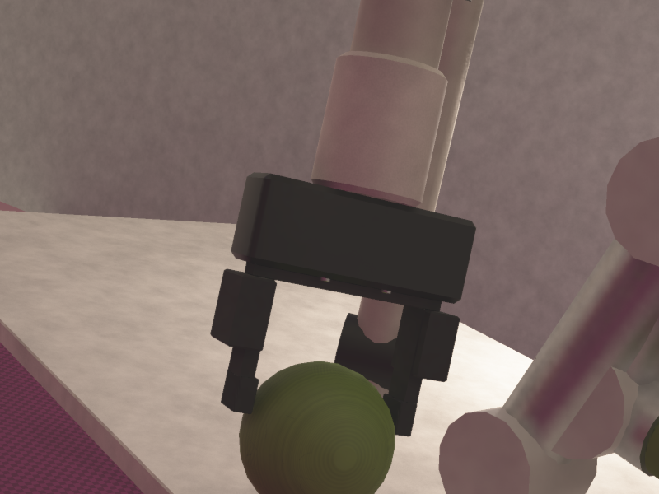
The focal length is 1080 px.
In camera coordinates, pixel [551, 128] has a depth of 3.86 meters.
Comparing pixel [652, 58] with pixel [222, 161], the nearer to the camera is pixel [652, 58].
The scene depth at pixel [636, 117] is 3.69 meters.
Pixel [583, 170] sits 3.81 meters from the camera.
The estimated depth of pixel [222, 160] from the camera is 4.68 meters.
The distance from the camera to pixel [428, 108] is 0.53 meters.
